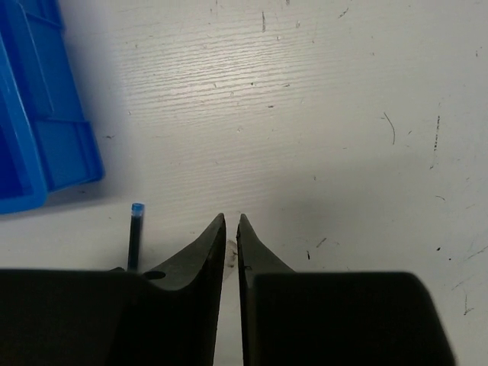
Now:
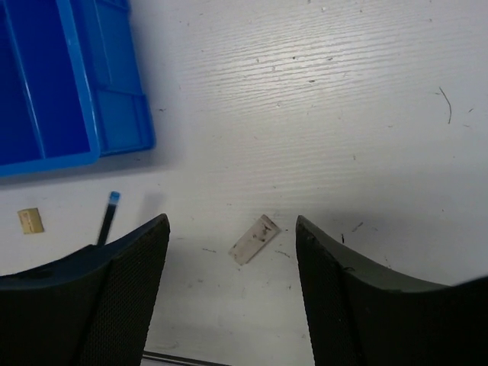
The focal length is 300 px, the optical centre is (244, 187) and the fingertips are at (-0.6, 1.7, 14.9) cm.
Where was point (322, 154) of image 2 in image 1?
[285, 176]
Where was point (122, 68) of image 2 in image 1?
[61, 93]
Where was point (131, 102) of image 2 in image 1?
[73, 130]
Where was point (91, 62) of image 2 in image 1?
[27, 90]
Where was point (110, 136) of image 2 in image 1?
[54, 172]
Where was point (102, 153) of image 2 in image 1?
[49, 193]
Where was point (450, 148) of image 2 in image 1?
[396, 165]
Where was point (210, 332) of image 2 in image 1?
out of view
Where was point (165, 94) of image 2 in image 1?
[113, 119]
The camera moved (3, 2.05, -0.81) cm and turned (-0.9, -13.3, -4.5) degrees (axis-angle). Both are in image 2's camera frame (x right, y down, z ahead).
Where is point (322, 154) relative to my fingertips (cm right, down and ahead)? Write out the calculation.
Same point in image 1: (285, 176)
Lens distortion: small
Corrected for the turn = (285, 176) rotated by (0.9, 13.3, 4.5) degrees = (361, 177)
Disparity in x = 361 - 322 = 39 px
Pixels from centre = 361 - 244 = 117 px
Depth = (focal length * move right - pixels from centre * move ahead) / disparity = (300 * 3 - 117 * (-0.81)) / 39 = (900 - (-94.77)) / 39 = 994.77 / 39 = 25.5 cm
Right of the camera = (x - centre x) * depth / focal length = (322 - 244) * 25.5 / 300 = 6.6 cm
Down from the camera = (y - centre y) * depth / focal length = (154 - 187) * 25.5 / 300 = -2.8 cm
Offset = (right, down, depth) - fingertips = (6.6, -2.8, 25.5) - (-0.6, 1.7, 14.9) = (7.2, -4.5, 10.6) cm
If I closed now, would that point be between the fingertips? no
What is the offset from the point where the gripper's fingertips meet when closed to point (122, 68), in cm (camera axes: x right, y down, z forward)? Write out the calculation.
Same point in image 1: (61, 93)
Lens distortion: small
Corrected for the turn = (61, 93) rotated by (0.9, 13.3, 4.5) degrees = (152, 87)
Disparity in x = 152 - 122 = 30 px
Pixels from centre = 152 - 244 = -92 px
Depth = (focal length * move right - pixels from centre * move ahead) / disparity = (300 * 3 - (-92) * (-0.81)) / 30 = (900 - 74.52) / 30 = 825.48 / 30 = 27.5 cm
Right of the camera ~ -11.3 cm
Down from the camera ~ -11.1 cm
Offset = (right, down, depth) - fingertips = (-11.3, -11.1, 27.5) - (-0.6, 1.7, 14.9) = (-10.7, -12.8, 12.6) cm
If I closed now, would that point be between the fingertips? no
